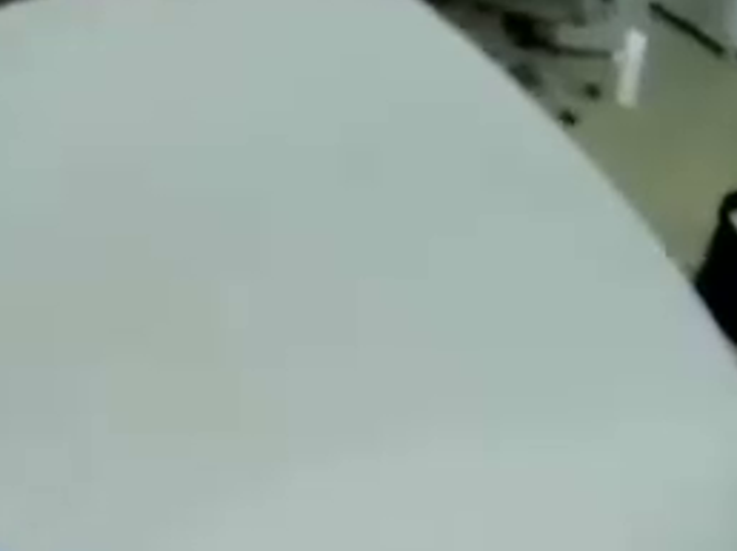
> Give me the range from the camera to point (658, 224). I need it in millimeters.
1686
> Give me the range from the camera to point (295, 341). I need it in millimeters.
247
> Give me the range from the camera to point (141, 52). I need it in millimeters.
509
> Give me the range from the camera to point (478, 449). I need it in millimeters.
212
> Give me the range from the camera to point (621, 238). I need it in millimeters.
310
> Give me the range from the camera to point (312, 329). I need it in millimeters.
251
